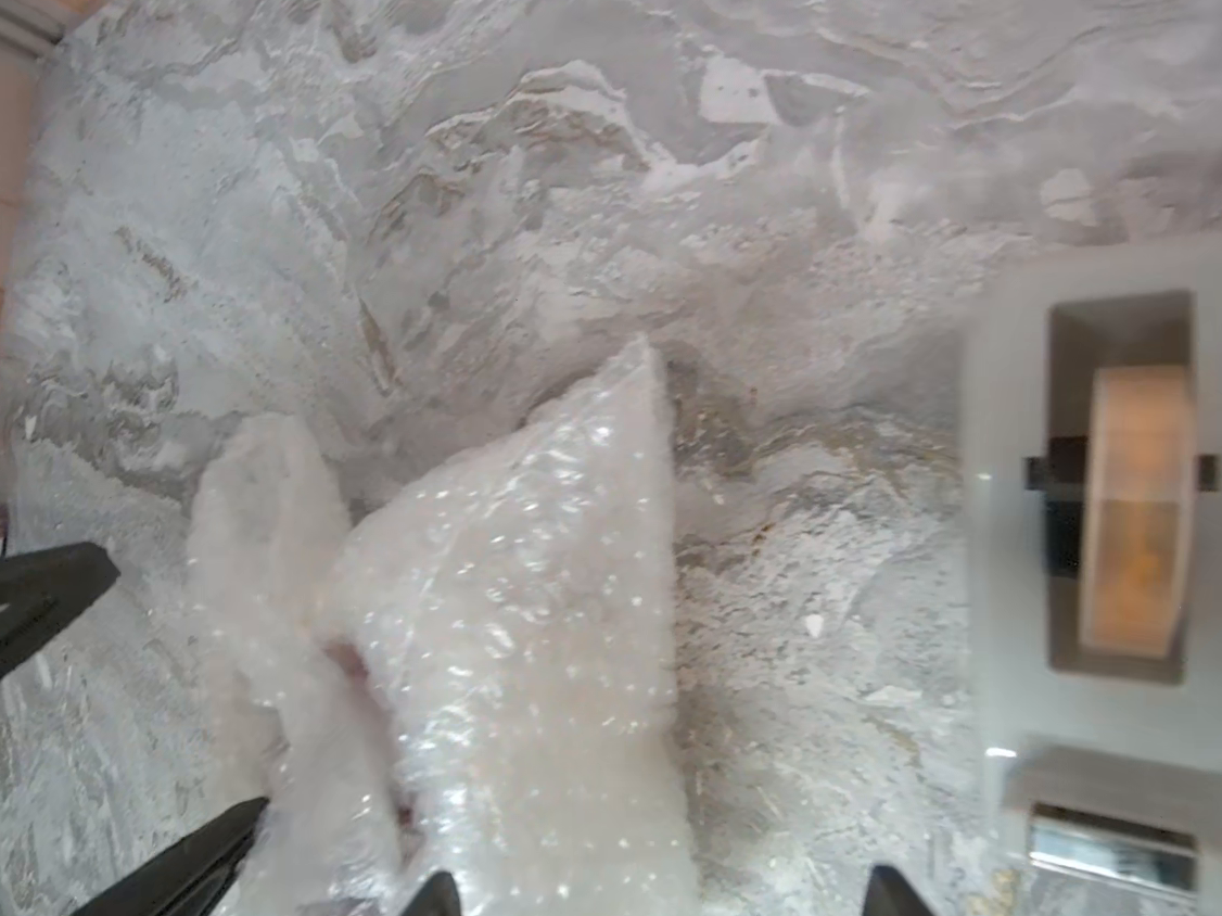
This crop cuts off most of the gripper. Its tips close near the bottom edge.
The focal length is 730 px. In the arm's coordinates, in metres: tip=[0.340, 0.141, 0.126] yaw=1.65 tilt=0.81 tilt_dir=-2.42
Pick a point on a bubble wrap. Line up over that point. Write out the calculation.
Bubble wrap: pixel (497, 595)
Going straight down, the gripper lands at: (911, 767)
Gap right in the picture ≈ -0.072 m
Gap up in the picture ≈ 0.040 m
Picture right, in the arm's axes = (cos(yaw), sin(yaw)) = (cos(1.65), sin(1.65)) = (-0.079, 0.997)
Picture up, in the arm's axes = (-sin(yaw), cos(yaw)) = (-0.997, -0.079)
Move = gap right × picture right + gap up × picture up = -0.072 × (-0.079, 0.997) + 0.040 × (-0.997, -0.079) = (-0.034, -0.075) m
Goal = tip + move = (0.340, 0.141) + (-0.034, -0.075) = (0.306, 0.066) m
Distance to move = √((-0.034)² + (-0.075)²) = 0.082 m
Lined up to begin with (within 0.02 m)? 0.082 ≥ 0.02, so no
